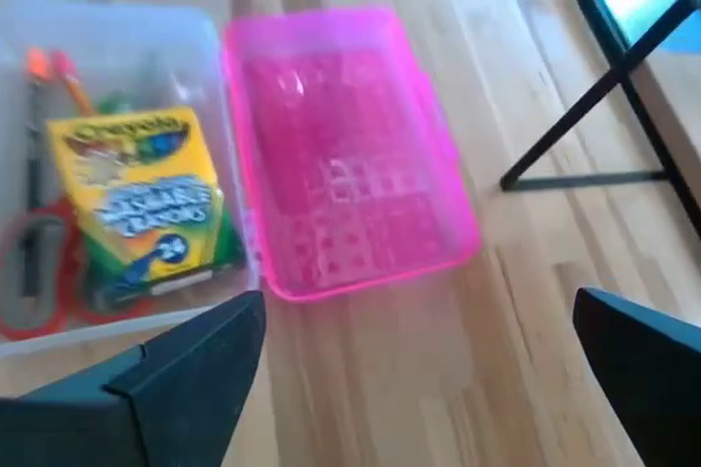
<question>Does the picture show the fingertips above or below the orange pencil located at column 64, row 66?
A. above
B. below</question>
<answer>B</answer>
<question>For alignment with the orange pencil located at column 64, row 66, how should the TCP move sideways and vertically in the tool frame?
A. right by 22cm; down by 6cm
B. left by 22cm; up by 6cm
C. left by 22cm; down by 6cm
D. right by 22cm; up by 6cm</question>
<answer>B</answer>
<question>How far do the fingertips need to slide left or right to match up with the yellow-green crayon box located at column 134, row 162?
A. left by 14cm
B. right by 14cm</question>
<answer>A</answer>
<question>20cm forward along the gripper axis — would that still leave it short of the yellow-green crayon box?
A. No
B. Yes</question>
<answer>A</answer>
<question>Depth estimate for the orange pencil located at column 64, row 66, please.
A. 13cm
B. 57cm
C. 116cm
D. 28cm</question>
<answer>D</answer>
